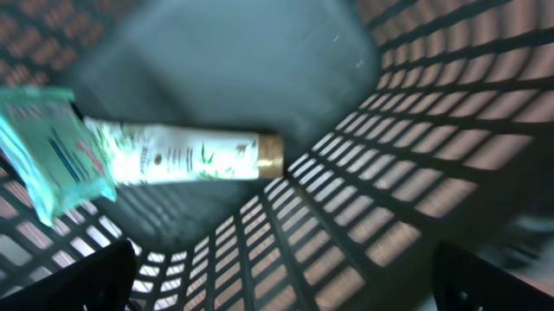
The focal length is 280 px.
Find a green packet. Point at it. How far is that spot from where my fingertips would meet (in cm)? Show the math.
Where the fingertips would meet: pixel (275, 255), depth ≈ 9.5 cm
Green packet: pixel (48, 146), depth ≈ 24.9 cm
Ahead = object depth − fingertip depth = 24.9 − 9.5 = 15.4 cm
Right of the fingertips ≈ -20.4 cm
Down from the fingertips ≈ -4.3 cm
Straight-line distance = √(ahead² + right² + down²) = √(15.4² + (-20.4)² + (-4.3)²) = 25.9 cm
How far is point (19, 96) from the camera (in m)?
0.25
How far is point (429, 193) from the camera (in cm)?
16.0
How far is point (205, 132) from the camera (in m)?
0.30
